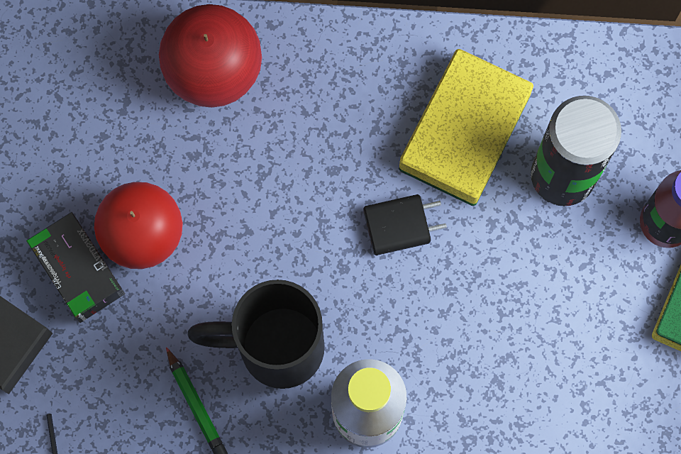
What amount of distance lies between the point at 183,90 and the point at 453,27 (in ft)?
0.77

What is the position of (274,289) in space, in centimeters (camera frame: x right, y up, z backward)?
(-4.9, -4.7, -122.0)

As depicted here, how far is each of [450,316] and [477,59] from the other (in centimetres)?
20.9

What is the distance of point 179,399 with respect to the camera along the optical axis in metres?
1.28

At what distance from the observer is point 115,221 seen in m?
1.25

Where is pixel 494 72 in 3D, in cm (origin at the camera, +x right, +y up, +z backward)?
(12.4, 12.4, -131.5)

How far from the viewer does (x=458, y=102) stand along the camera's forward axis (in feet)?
4.29

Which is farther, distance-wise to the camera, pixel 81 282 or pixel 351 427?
pixel 81 282

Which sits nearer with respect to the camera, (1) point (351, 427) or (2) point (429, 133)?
(1) point (351, 427)

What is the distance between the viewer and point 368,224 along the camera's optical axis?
4.274 ft

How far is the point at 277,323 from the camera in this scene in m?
1.29

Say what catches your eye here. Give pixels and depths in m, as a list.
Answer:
- box [75, 267]: 1.284 m
- plug [399, 224]: 1.302 m

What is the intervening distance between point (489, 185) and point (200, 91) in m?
0.25

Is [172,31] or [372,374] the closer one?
[372,374]

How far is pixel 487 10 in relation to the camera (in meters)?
2.02

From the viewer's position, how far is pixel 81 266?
128.4 cm

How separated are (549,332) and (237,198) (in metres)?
0.27

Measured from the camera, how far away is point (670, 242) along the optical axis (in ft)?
4.24
